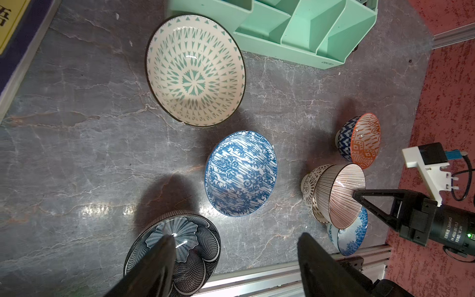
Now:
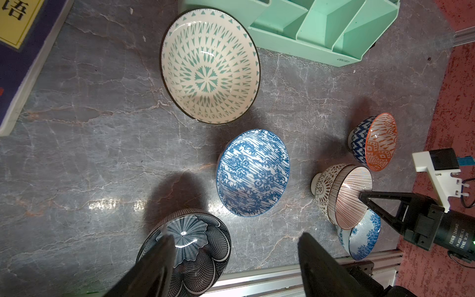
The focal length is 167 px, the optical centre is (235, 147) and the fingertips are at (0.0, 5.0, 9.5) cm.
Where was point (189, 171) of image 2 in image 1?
[178, 173]
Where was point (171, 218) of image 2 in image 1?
[160, 220]
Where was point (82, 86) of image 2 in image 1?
[68, 90]
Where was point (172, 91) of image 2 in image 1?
[158, 95]
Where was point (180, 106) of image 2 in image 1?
[167, 110]
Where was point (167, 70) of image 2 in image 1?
[153, 74]
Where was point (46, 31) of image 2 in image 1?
[30, 36]
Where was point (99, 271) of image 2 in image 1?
[88, 276]
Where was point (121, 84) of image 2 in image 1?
[108, 88]
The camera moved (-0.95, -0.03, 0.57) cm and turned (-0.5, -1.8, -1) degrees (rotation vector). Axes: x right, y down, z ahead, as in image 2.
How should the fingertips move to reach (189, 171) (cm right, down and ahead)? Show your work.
Same point in image 1: (178, 173)
Lens distortion: small
With the camera's turn undone = (178, 173) rotated by (0.5, 1.8, 1) degrees = (183, 170)
Disparity in x = 183 − 189 = -6 px, too small to triangulate
Depth ≈ 25.0 cm
Right of the camera ≈ -6.9 cm
Down from the camera ≈ 3.4 cm
From the fingertips = (right, down, depth) − fingertips = (-6.9, 3.4, 25.0) − (0.0, 5.0, 9.5) = (-6.9, -1.6, 15.5) cm
Between the fingers? no
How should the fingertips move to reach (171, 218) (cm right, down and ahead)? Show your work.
Same point in image 1: (160, 220)
Lens distortion: small
With the camera's turn undone = (160, 220) rotated by (0.5, 1.8, 1) degrees = (165, 216)
Disparity in x = 165 − 171 = -6 px, too small to triangulate
Depth ≈ 19.2 cm
Right of the camera ≈ -7.4 cm
Down from the camera ≈ 7.7 cm
From the fingertips = (right, down, depth) − fingertips = (-7.4, 7.7, 19.2) − (0.0, 5.0, 9.5) = (-7.4, 2.7, 9.7) cm
Between the fingers? no
